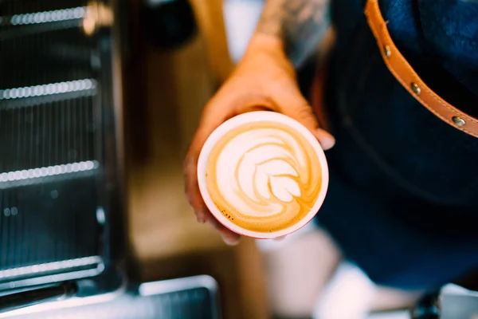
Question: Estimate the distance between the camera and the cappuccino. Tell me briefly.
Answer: It's 42.7cm away.

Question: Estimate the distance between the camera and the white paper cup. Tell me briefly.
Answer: It's 43.1cm away.

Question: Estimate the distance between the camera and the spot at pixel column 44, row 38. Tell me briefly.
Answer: It's 53.3cm away.

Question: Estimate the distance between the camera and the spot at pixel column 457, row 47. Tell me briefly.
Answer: It's 40.8cm away.

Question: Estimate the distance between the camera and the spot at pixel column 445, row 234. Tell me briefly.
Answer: It's 56.1cm away.

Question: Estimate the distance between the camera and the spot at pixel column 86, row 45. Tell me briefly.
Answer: It's 53.6cm away.

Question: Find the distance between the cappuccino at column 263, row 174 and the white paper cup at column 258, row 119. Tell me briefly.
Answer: They're about 3.5cm apart.

